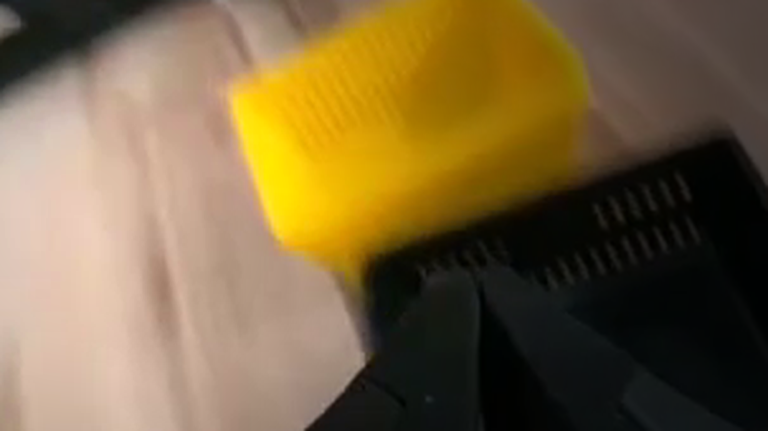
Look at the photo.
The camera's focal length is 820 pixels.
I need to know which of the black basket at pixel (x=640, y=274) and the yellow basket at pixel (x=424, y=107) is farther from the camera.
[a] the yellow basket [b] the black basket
a
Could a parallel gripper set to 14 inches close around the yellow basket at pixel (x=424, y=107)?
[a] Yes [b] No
a
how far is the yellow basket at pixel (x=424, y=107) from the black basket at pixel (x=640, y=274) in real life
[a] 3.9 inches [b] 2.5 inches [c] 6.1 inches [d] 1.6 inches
c
